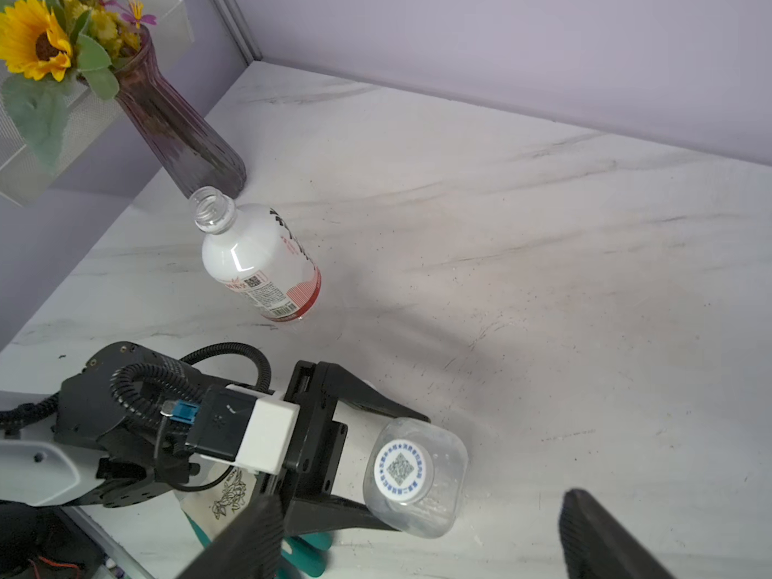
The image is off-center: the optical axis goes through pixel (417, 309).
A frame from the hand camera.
[request] x, y, z in cm of the vase relative to the camera (x right, y down, z forward)?
[reply] (-31.8, -19.6, 53.5)
